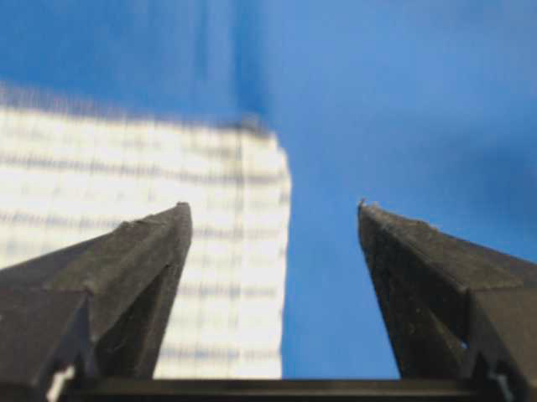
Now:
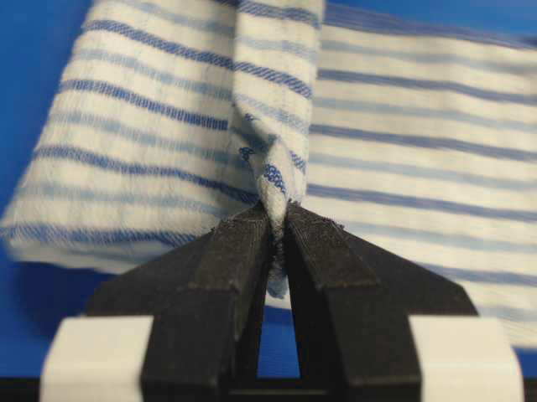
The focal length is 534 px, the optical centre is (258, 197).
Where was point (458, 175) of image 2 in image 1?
hidden
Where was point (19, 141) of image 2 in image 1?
out of view
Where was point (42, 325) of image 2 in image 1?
out of view
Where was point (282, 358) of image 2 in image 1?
out of view
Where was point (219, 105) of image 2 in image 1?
out of view
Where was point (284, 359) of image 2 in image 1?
out of view
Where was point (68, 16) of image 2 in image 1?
out of view
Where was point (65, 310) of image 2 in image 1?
out of view
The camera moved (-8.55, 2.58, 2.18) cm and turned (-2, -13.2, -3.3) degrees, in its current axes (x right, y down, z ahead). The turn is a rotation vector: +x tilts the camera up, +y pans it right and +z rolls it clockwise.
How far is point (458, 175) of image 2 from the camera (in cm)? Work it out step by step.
Same point in image 1: hidden, so can't triangulate
Depth by eye ≈ 21.8 cm
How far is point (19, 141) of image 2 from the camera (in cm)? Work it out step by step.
Same point in image 1: out of view, so can't triangulate
Depth by eye ≈ 22.7 cm
